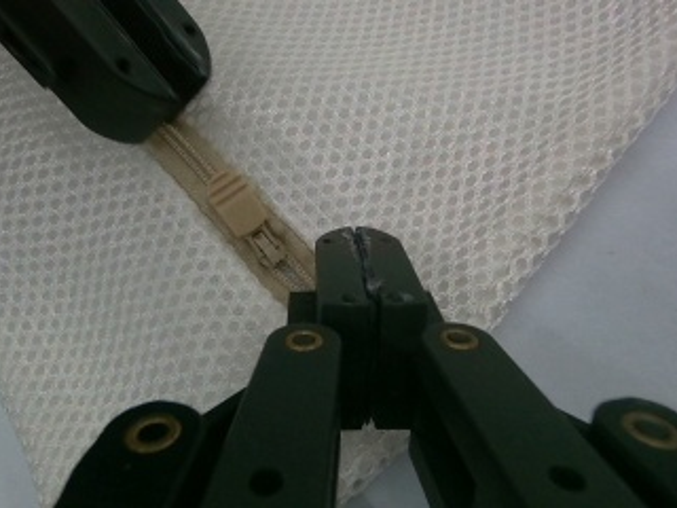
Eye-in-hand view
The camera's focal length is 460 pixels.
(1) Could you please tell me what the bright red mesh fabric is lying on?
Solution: The mesh is white, not red; it's on a pale, smooth surface.
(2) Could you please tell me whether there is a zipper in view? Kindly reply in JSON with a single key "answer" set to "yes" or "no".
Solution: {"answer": "yes"}
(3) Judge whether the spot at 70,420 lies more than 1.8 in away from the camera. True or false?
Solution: true
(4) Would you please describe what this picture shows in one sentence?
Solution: A dark gripper with brass-coloured rings at its joints is over a white mesh item with a beige zipper, which lies on a pale surface, while another dark device covers part of the zipper at the upper left.
